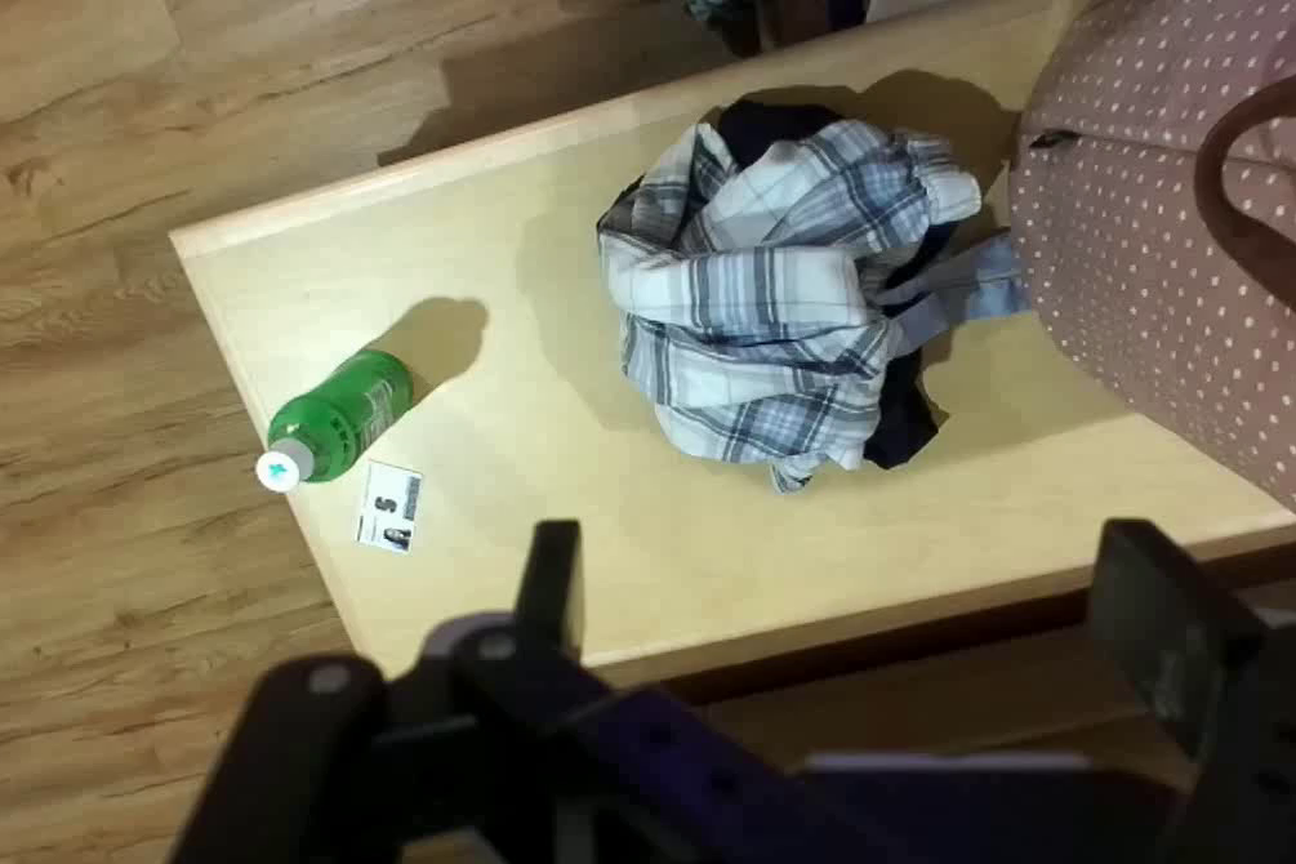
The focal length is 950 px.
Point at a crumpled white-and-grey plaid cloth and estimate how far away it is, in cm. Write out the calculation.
Location: (760, 303)
Opposite edges: (682, 450), (827, 127)
Size in pixels = sqrt((827 - 682)^2 + (450 - 127)^2) = 354 px
Actual size ≈ 25.6 cm
Distance = focal length * actual size / size in pixels = 950 * 25.6 / 354 = 68.7 cm
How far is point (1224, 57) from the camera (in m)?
0.478
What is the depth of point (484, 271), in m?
0.799
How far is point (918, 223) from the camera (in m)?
0.646
